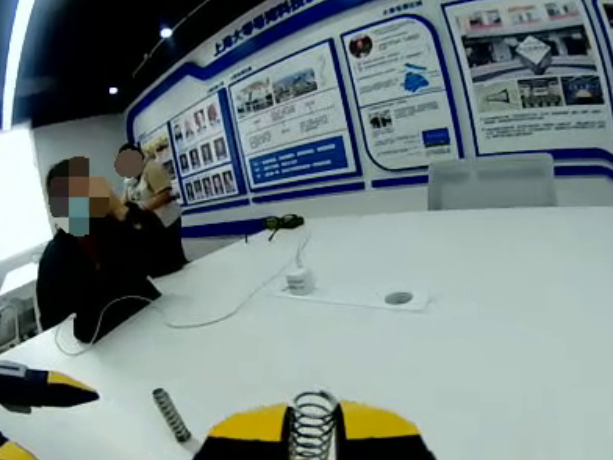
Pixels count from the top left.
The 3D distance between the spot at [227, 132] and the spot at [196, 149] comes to 0.59 m.
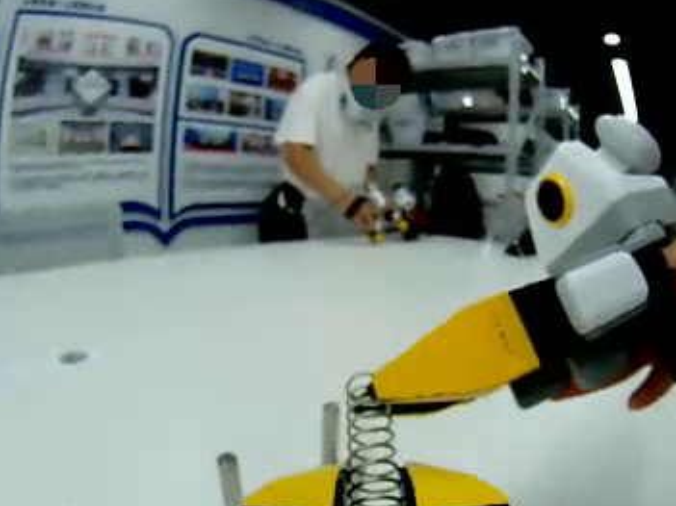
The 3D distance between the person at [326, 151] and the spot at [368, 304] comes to 0.95 m.
